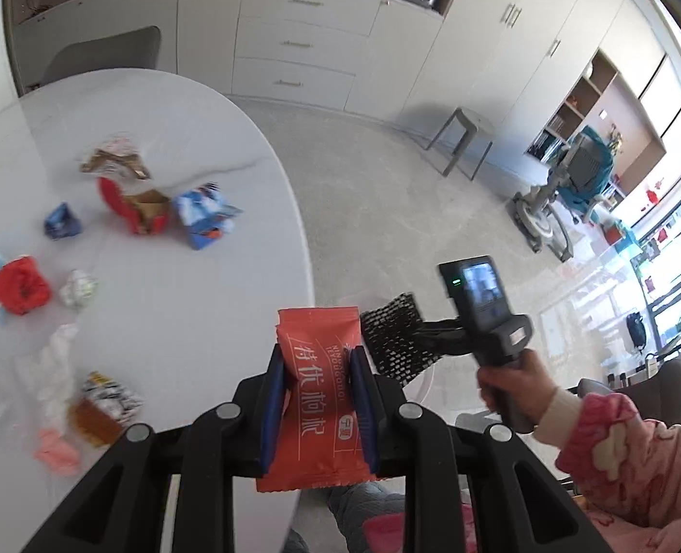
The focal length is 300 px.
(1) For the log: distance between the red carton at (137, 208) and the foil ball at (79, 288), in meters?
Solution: 0.102m.
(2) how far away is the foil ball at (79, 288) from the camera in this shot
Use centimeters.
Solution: 20.4cm.
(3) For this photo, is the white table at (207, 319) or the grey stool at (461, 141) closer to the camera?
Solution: The white table.
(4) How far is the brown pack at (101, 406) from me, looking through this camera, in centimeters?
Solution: 16.4cm.
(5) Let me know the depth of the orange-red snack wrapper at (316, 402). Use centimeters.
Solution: 10.3cm.
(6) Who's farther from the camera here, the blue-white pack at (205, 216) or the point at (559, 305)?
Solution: The point at (559, 305).
